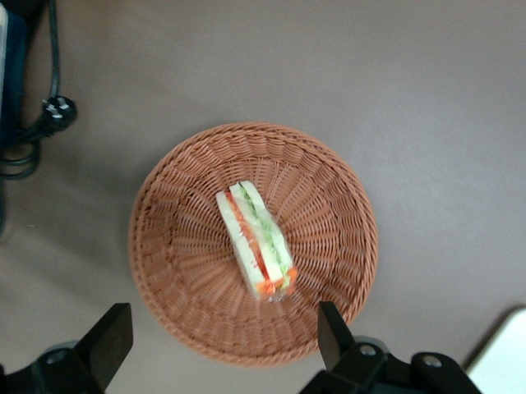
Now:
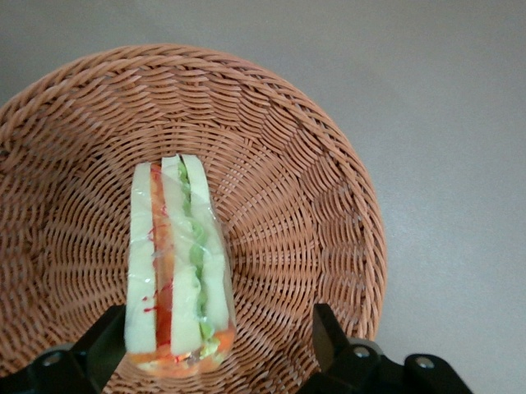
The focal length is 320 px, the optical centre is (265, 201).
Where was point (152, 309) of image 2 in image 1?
[257, 265]
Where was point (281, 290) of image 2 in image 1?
[318, 247]
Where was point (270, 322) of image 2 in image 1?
[316, 267]
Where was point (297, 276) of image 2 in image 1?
[326, 236]
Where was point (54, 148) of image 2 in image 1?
[169, 197]
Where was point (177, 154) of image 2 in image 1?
[237, 182]
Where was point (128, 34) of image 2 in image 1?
[187, 115]
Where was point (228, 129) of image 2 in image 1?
[263, 158]
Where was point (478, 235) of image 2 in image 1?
[438, 184]
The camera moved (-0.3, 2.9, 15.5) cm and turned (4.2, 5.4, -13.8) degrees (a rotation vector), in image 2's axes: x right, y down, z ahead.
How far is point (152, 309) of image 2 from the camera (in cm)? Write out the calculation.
In image 1: (257, 265)
Lens distortion: small
Corrected for the turn = (257, 265) rotated by (-4.2, -5.4, 13.8) degrees = (208, 283)
Disparity in x = 208 - 152 = 56 px
Pixels from centre = 208 - 265 = -57 px
Depth = (focal length × move right - pixels from centre × move ahead) / disparity = (320 × (-0.3) - (-57) × 15.5) / 56 = (-96 - (-883.5)) / 56 = 787.5 / 56 = 14.1 cm
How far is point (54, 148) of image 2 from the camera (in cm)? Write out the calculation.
In image 1: (169, 197)
Lens distortion: small
Corrected for the turn = (169, 197) rotated by (-4.2, -5.4, 13.8) degrees = (136, 193)
Disparity in x = 136 - 54 = 82 px
Pixels from centre = 136 - 265 = -129 px
Depth = (focal length × move right - pixels from centre × move ahead) / disparity = (320 × (-0.3) - (-129) × 15.5) / 82 = (-96 - (-1999.5)) / 82 = 1903.5 / 82 = 23.2 cm
